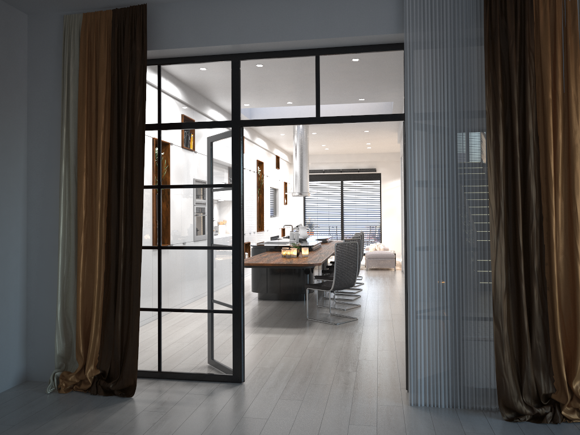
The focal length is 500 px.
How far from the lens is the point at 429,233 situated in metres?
3.59

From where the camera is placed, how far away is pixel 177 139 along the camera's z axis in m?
4.23

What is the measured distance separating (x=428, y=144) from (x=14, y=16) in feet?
11.4

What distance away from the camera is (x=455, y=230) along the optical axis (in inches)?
140

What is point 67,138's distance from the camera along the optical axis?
411 cm

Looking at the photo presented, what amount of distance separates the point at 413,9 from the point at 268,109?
1.33 metres

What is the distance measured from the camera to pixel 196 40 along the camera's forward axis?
3983 mm

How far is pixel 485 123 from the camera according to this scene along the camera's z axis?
3.54 metres

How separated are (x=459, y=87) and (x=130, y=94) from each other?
2511mm

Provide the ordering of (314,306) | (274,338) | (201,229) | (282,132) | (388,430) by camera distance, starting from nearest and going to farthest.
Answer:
(388,430) → (201,229) → (274,338) → (314,306) → (282,132)

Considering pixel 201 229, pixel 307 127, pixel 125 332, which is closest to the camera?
pixel 125 332

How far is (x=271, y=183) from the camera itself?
13768mm

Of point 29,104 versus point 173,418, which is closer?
point 173,418

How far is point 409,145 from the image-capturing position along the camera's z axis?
3.64 meters

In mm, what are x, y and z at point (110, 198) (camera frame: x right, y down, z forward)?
(-1422, -46, 3983)

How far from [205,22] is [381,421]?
3.21m

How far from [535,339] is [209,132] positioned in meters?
2.88

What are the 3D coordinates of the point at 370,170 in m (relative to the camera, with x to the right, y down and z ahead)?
(2.62, -1.09, 16.32)

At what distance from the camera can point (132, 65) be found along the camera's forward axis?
3.99 m

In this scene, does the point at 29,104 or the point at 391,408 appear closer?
the point at 391,408

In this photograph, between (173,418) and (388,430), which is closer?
(388,430)

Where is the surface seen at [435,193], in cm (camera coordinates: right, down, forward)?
(104, -8, 359)

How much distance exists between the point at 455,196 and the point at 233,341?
2.08 metres
